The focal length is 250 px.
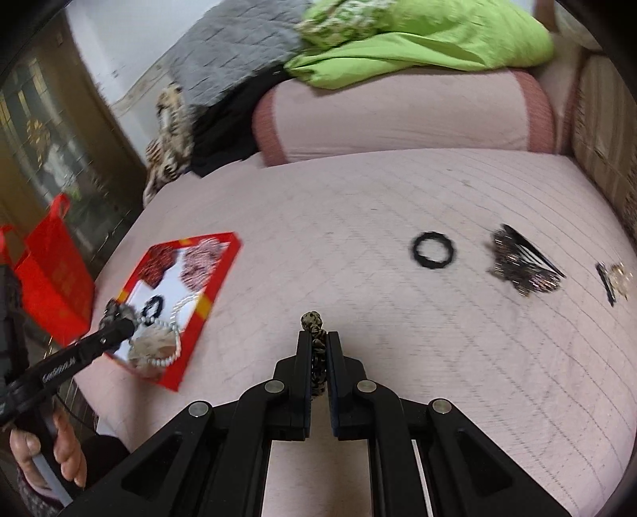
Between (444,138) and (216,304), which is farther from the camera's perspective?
(444,138)

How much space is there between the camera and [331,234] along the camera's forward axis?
345 millimetres

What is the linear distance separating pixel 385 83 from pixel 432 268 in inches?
17.00

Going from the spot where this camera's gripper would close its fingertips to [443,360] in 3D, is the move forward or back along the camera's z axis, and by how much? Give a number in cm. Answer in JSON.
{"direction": "forward", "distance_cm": 6.4}

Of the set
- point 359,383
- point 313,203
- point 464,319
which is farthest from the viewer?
point 313,203

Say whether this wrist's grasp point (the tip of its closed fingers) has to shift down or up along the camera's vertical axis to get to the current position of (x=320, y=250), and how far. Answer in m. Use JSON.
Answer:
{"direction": "up", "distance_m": 0.070}

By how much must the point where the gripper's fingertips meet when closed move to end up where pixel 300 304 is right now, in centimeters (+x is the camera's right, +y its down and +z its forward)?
(-1.8, -0.1, 15.7)

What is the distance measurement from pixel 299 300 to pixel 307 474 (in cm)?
19.4

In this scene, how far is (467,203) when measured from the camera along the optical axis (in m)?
0.298

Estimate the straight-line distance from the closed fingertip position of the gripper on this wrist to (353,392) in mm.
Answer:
55

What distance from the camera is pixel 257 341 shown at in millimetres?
270

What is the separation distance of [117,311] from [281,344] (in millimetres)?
321

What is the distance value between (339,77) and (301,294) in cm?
46.3

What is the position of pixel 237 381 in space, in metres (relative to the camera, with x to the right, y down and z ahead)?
(-0.084, 0.117, 0.241)

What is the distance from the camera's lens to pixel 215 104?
0.604 metres

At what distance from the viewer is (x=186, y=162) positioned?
77.5cm

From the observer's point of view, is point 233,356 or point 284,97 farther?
point 284,97

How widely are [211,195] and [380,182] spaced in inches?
16.97

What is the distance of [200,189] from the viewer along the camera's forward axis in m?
0.628

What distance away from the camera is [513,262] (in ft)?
0.613

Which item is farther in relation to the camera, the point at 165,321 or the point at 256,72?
the point at 256,72

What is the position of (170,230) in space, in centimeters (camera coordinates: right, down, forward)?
(-36.9, -11.4, 54.5)

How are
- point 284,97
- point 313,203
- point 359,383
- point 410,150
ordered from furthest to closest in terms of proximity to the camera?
point 284,97 > point 410,150 > point 313,203 > point 359,383

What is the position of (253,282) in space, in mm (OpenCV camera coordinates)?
(-85, 12, 332)

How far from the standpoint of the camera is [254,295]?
317 millimetres

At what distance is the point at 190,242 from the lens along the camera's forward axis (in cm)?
42.3

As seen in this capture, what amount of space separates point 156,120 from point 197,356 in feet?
4.079
